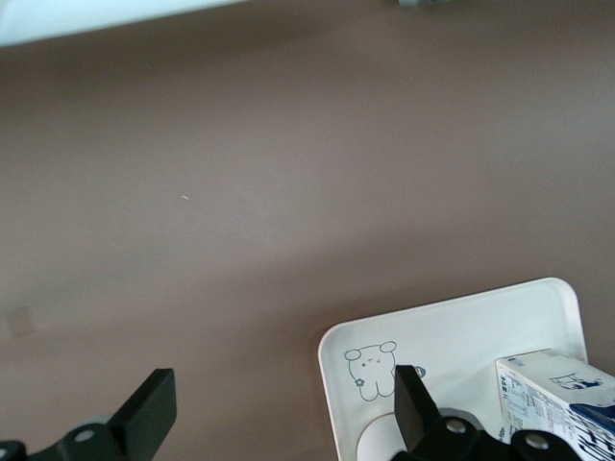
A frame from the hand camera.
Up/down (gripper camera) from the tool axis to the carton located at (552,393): down
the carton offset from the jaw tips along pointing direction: 7.2 in
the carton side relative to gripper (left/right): right
